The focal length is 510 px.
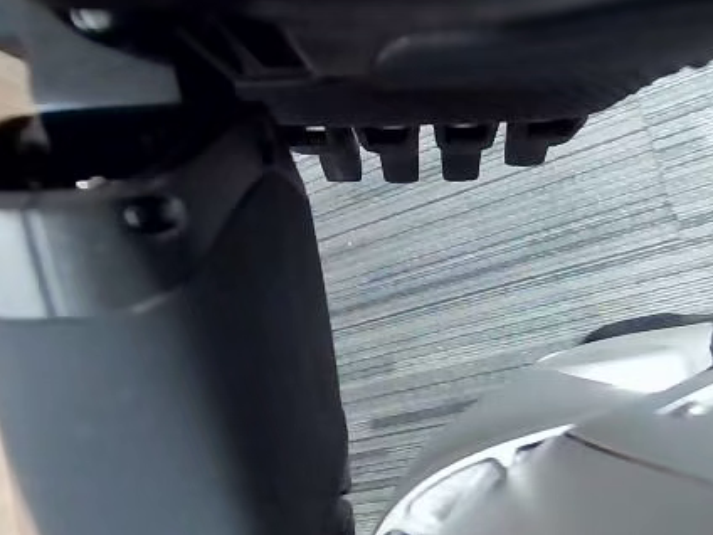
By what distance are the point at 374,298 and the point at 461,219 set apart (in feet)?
0.47

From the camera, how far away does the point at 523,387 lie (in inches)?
8.09

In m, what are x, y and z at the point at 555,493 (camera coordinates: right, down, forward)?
(0.033, 0.038, 0.084)

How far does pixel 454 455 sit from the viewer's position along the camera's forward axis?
0.13 metres

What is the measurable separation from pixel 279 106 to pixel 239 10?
0.02m

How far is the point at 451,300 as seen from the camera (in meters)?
0.57

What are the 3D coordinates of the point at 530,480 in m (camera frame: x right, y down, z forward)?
(0.033, 0.040, 0.096)

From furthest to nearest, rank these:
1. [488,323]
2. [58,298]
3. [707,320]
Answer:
[488,323] > [707,320] > [58,298]

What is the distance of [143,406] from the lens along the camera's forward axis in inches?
1.90

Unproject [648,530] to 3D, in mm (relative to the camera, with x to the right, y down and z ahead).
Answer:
(40, 36, 68)

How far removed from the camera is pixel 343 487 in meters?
0.08

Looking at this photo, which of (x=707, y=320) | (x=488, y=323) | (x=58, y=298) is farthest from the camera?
(x=488, y=323)

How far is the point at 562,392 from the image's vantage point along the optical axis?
7.23 inches

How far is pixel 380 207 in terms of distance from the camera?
605 mm

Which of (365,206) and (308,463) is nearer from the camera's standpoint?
(308,463)

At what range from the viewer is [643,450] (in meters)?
0.09

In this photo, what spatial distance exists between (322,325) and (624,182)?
0.49 metres

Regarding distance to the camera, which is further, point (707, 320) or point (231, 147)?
point (707, 320)

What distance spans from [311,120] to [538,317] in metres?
0.50

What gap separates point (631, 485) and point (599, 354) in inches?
7.85

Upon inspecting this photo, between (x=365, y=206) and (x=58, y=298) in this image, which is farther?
(x=365, y=206)

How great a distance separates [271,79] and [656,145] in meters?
0.51

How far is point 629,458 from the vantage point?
85 millimetres
